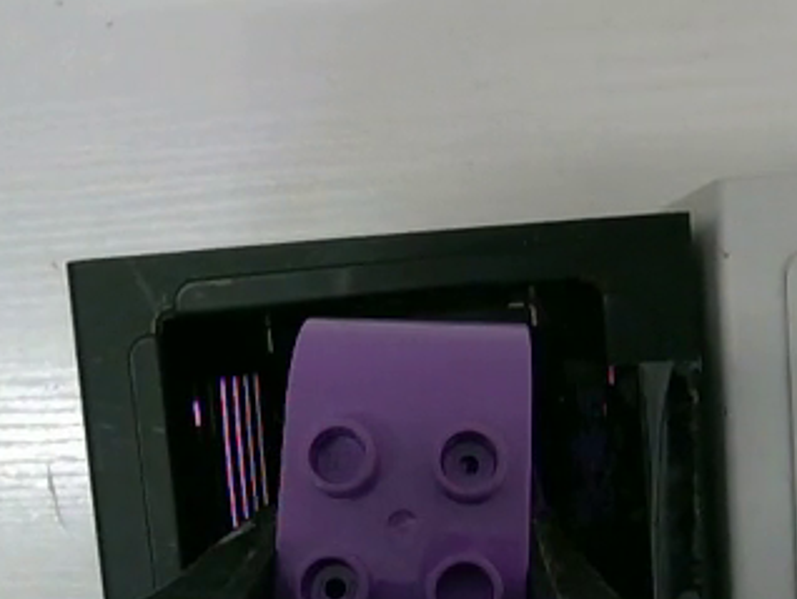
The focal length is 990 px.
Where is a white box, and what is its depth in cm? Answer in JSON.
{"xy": [760, 442], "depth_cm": 17.2}
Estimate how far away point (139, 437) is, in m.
0.17
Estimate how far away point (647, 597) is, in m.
0.17
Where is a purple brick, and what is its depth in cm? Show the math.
Location: (404, 567)
Endpoints: (276, 546), (529, 552)
Apparent size = sqrt((529 - 276)**2 + (552 - 546)**2) = 253 px
Real size ~ 3.2 cm
Distance = focal length * real size / apparent size = 990 * 3.2 / 253 = 12.5 cm
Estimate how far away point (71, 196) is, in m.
0.29
